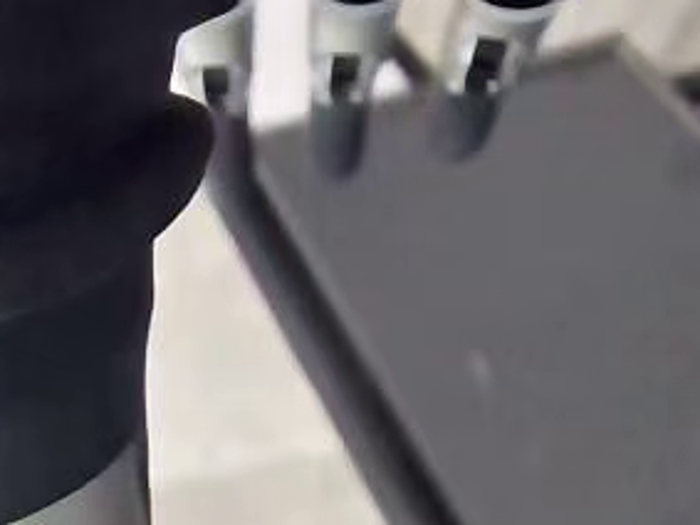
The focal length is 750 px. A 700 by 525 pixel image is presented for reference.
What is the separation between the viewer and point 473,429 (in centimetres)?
43.3

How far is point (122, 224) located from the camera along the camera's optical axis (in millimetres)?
59

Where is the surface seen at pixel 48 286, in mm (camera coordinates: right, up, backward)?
(-23, -2, -55)

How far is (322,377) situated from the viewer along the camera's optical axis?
16.99 inches

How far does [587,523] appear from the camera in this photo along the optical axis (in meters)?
0.420

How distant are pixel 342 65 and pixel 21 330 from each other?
12.0 centimetres

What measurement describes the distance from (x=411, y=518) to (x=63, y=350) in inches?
14.42

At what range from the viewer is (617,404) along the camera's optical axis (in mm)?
460

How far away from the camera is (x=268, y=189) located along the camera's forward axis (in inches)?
19.28

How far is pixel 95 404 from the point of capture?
0.065 m

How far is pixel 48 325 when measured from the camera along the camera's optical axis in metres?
0.059

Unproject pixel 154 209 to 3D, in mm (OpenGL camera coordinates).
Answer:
(-17, 5, -62)

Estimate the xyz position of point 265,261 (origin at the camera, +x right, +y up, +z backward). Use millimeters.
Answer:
(-52, 1, -463)

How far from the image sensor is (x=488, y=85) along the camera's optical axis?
0.552 feet
